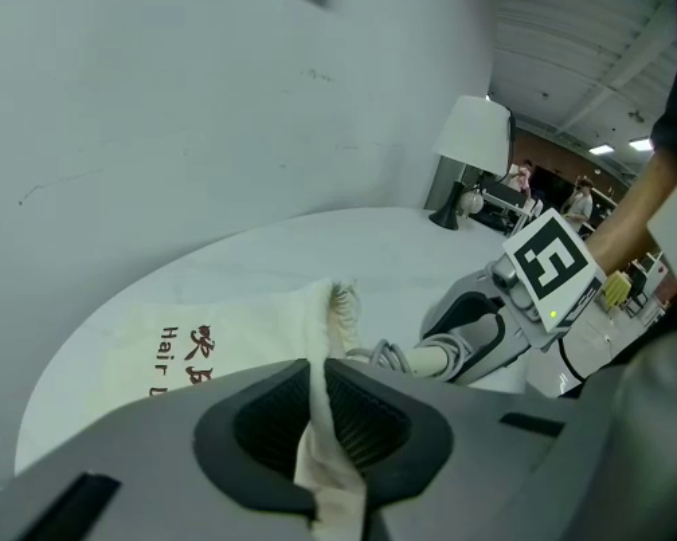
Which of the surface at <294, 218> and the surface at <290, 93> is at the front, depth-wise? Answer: The surface at <290, 93>
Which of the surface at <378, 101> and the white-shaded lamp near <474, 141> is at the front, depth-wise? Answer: The white-shaded lamp near <474, 141>
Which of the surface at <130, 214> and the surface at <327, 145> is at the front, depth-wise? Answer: The surface at <130, 214>
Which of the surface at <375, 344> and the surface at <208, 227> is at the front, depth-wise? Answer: The surface at <375, 344>
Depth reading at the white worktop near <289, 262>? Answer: 33.9 centimetres
